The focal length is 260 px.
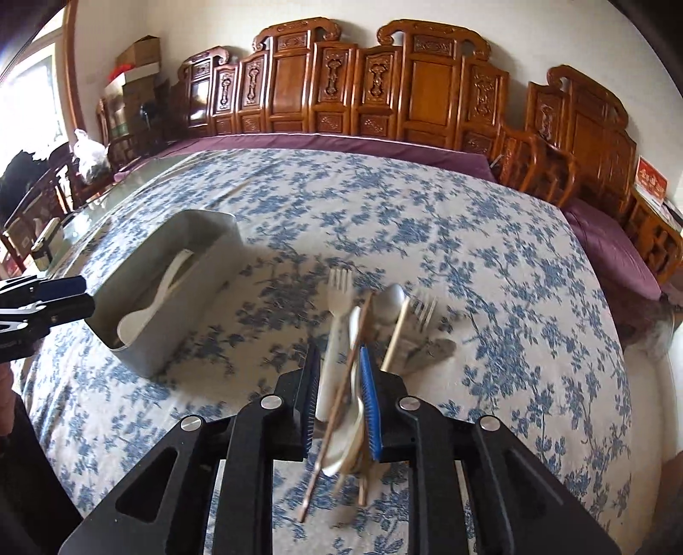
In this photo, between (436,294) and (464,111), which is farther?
(464,111)

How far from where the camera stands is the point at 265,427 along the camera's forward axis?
0.065m

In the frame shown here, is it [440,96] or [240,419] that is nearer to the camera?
[240,419]

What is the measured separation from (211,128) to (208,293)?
5.273 ft

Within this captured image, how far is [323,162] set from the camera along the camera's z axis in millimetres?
532

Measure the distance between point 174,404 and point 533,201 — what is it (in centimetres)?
71.6

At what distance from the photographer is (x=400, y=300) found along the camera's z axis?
0.252 meters

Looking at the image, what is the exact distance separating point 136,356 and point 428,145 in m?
1.217

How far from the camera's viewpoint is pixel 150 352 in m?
0.189

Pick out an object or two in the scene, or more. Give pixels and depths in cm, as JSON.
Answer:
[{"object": "flowered tablecloth", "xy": [491, 265], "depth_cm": 30.6}, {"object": "chopstick", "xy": [337, 399], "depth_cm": 18.8}]

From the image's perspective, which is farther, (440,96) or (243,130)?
(243,130)

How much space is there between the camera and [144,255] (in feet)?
0.884

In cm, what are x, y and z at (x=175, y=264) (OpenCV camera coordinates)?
(-20.7, -3.0, 28.3)

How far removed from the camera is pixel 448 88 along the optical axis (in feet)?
2.704

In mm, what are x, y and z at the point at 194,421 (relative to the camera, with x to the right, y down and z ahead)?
(-44, 40, 63)

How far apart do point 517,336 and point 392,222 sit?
228mm

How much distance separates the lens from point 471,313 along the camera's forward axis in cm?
25.4

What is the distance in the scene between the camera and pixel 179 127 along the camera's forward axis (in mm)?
1357
